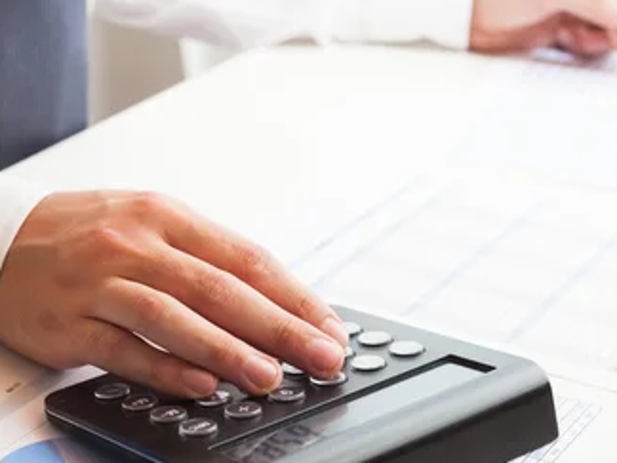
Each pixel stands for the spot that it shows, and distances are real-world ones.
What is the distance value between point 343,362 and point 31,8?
17.1 inches

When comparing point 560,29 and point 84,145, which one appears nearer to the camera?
point 84,145

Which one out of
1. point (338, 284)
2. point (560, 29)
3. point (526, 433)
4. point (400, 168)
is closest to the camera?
point (526, 433)

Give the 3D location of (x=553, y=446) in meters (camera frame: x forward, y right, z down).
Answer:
(0.68, 0.11, 0.10)

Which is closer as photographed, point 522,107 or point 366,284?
point 366,284

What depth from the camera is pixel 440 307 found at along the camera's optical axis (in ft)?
2.66

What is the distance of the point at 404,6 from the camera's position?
1239 mm

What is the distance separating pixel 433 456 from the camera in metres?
0.64

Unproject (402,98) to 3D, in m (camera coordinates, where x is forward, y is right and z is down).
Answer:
(1.13, 0.07, -0.10)

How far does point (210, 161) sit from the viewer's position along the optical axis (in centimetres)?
100

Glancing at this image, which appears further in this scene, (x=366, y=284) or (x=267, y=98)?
(x=267, y=98)

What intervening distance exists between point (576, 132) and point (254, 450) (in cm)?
52

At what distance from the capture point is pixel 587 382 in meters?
0.74

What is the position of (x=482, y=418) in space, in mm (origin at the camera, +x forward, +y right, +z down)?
(656, 77, 82)

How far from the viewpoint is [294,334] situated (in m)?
0.69

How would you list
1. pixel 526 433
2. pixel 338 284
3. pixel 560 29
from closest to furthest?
pixel 526 433, pixel 338 284, pixel 560 29

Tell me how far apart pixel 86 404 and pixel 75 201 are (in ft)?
0.50

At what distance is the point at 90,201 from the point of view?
30.9 inches

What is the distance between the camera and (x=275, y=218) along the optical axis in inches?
35.9

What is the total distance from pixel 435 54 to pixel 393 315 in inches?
19.0

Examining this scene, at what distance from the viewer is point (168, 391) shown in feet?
2.23

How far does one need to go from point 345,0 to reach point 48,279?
0.58m

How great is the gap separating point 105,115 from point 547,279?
103 cm
